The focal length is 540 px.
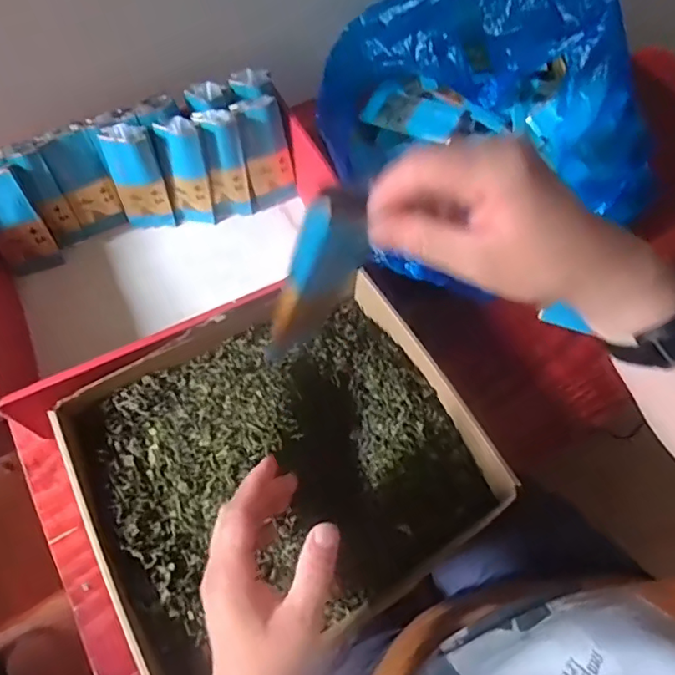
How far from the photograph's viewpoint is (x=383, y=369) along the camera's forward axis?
522 millimetres

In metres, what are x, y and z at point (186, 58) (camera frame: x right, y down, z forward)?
(-0.321, -0.595, 1.148)

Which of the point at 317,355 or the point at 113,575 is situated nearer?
the point at 113,575

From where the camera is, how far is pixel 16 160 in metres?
0.574

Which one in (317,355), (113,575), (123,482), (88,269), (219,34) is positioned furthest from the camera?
(219,34)

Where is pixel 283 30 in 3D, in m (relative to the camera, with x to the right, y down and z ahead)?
(-0.109, -0.620, 1.090)

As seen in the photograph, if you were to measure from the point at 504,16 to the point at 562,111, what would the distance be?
12.2 centimetres

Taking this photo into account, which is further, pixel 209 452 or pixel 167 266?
pixel 167 266

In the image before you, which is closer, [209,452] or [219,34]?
[209,452]

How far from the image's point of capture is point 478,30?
0.588 meters

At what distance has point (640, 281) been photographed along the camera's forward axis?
28.3 centimetres

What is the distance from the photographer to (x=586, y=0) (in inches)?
21.13

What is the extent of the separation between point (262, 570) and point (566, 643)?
238 millimetres

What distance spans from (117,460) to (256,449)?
5.11 inches

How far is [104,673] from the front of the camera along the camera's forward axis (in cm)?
46.2

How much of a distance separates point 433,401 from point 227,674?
0.959 ft

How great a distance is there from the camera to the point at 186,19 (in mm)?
1103

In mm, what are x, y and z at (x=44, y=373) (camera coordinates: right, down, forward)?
(-313, 39, 577)

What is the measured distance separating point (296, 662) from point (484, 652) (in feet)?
0.400

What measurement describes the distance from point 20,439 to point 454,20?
64.4 cm

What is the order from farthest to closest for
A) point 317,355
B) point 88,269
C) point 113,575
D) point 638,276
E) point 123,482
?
1. point 88,269
2. point 317,355
3. point 123,482
4. point 113,575
5. point 638,276

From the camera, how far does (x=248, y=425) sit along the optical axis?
467 mm

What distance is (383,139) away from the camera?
0.717 meters
